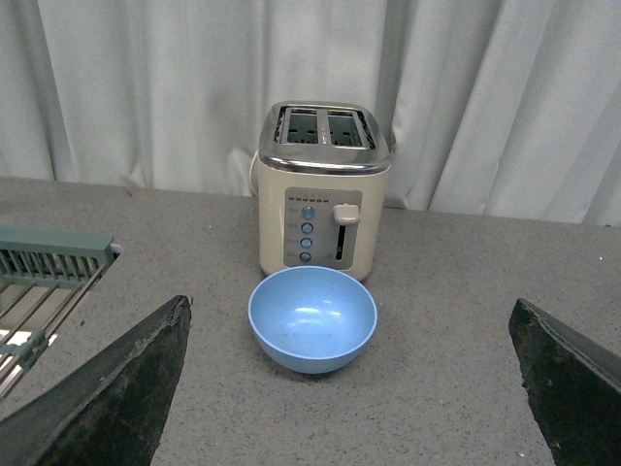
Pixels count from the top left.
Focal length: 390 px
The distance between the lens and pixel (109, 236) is 586 mm.
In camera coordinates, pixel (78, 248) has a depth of 562 mm.
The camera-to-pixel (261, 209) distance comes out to 462 mm.
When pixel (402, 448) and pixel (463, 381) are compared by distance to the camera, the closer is pixel (402, 448).
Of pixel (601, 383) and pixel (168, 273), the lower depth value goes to pixel (601, 383).
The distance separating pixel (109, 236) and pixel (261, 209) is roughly 279 mm.
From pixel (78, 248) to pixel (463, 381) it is 542 mm.
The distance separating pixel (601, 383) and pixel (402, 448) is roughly 317 mm.
